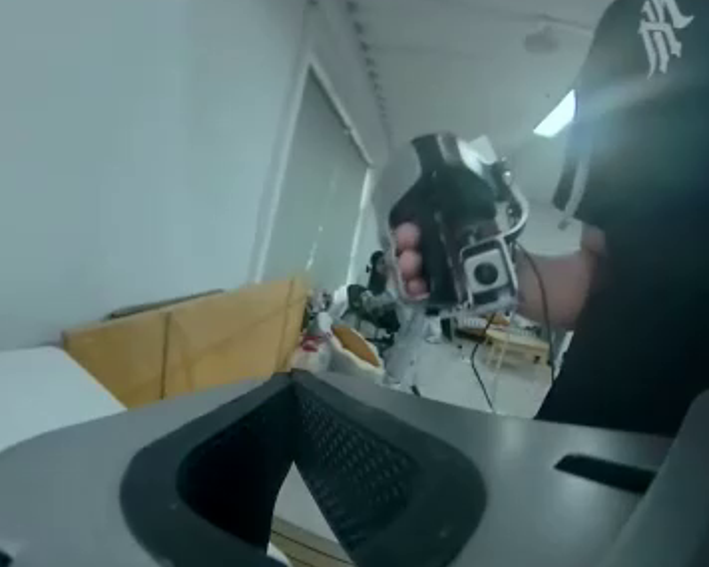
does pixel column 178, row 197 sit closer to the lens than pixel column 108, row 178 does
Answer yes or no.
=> No.
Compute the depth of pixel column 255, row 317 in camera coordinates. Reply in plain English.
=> Roughly 5.2ft.
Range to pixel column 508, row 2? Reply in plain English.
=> I'd say 4.1ft.
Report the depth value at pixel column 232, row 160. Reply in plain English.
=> Looks like 3.8ft.
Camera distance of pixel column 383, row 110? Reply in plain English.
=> Around 8.6ft.
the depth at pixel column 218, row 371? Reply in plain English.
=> Depth: 4.3ft.
